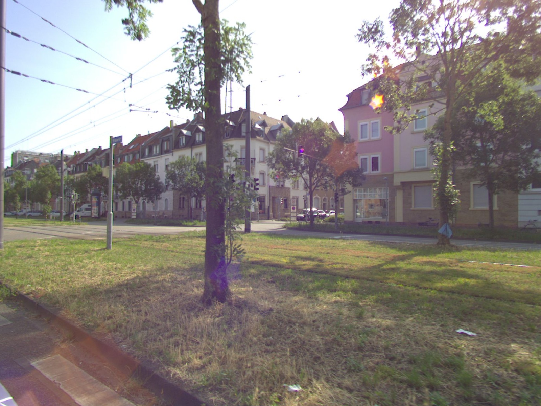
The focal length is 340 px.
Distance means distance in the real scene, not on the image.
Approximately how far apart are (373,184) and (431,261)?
27.5m

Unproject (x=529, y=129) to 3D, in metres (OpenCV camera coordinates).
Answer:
(13.69, -3.82, 19.00)

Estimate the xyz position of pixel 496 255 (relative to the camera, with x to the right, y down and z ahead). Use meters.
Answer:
(6.79, 1.53, 10.72)

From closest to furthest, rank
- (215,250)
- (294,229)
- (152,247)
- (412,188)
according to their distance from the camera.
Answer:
(215,250) → (152,247) → (294,229) → (412,188)

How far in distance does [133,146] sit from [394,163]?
61.4 m

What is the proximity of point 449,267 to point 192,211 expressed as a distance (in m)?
46.5

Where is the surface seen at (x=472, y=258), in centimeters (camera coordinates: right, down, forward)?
(557, 150, 981)

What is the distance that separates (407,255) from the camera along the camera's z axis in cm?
1066

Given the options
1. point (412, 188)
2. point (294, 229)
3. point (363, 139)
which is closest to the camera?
point (294, 229)

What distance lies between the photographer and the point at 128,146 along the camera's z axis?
248 feet

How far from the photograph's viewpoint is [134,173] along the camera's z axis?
4698 centimetres

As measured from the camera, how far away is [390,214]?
1366 inches

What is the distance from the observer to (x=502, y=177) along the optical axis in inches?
930

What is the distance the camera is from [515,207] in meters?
28.6

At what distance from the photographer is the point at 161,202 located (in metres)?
50.0

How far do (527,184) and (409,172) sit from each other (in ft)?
36.8

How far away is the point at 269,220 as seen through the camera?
51074 millimetres

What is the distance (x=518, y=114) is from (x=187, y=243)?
18.6 metres

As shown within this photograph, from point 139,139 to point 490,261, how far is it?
79.2 metres

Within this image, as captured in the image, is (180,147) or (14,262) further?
(180,147)

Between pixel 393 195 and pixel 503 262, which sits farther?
pixel 393 195

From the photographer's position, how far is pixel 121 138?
1001 cm

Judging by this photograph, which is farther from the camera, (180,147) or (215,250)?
(180,147)
